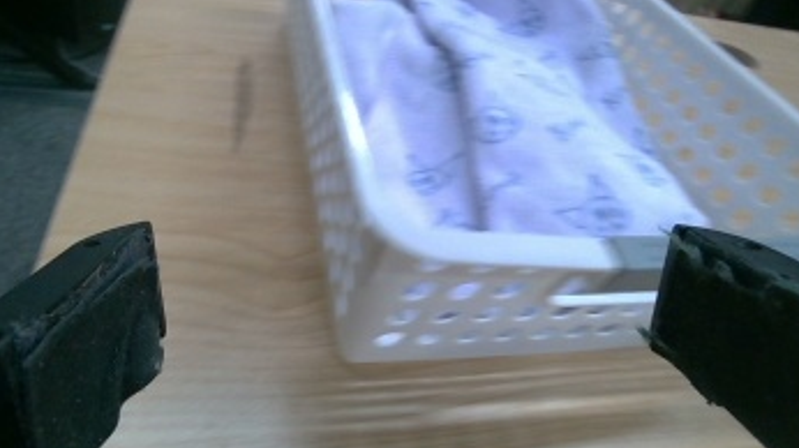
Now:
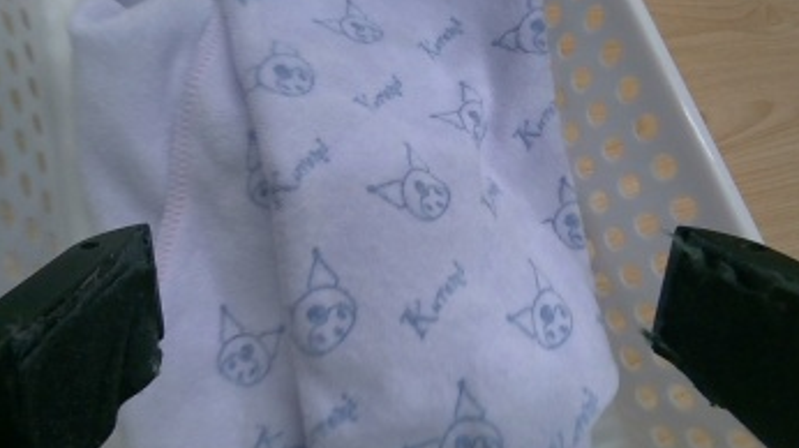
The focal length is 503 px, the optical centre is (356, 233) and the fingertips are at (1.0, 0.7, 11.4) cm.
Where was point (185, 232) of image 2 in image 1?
[386, 114]
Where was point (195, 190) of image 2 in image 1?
[394, 91]
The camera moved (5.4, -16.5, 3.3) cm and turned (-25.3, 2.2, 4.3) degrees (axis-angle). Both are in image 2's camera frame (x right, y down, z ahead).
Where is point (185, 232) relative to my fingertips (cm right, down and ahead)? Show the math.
Same point in image 1: (386, 114)
Lens distortion: small
Corrected for the turn = (386, 114) rotated by (25.3, -2.2, -4.3) degrees = (350, -170)
Disparity in y = -170 − 232 = -402 px
Pixels from centre = -170 − 233 = -403 px
Depth = (focal length × move down − pixels from centre × move ahead) / disparity = (503 × (-16.5) − (-403) × 3.3) / (-402) = (-8299.5 − (-1329.9)) / (-402) = -6969.6 / (-402) = 17.3 cm
Right of the camera = (x − centre x) × depth / focal length = (185 − 356) × 17.3 / 503 = -5.9 cm
Down from the camera = (y − centre y) × depth / focal length = (232 − 233) × 17.3 / 503 = 0.0 cm
From the fingertips = (right, down, depth) − fingertips = (-5.9, 0.0, 17.3) − (1.0, 0.7, 11.4) = (-6.9, -0.7, 5.9) cm
Between the fingers? no
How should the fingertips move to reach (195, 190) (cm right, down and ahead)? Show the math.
Same point in image 1: (394, 91)
Lens distortion: small
Corrected for the turn = (394, 91) rotated by (25.3, -2.2, -4.3) degrees = (358, -207)
Disparity in y = -207 − 190 = -397 px
Pixels from centre = -207 − 233 = -440 px
Depth = (focal length × move down − pixels from centre × move ahead) / disparity = (503 × (-16.5) − (-440) × 3.3) / (-397) = (-8299.5 − (-1452)) / (-397) = -6847.5 / (-397) = 17.2 cm
Right of the camera = (x − centre x) × depth / focal length = (195 − 356) × 17.2 / 503 = -5.5 cm
Down from the camera = (y − centre y) × depth / focal length = (190 − 233) × 17.2 / 503 = -1.5 cm
From the fingertips = (right, down, depth) − fingertips = (-5.5, -1.5, 17.2) − (1.0, 0.7, 11.4) = (-6.5, -2.2, 5.8) cm
Between the fingers? no
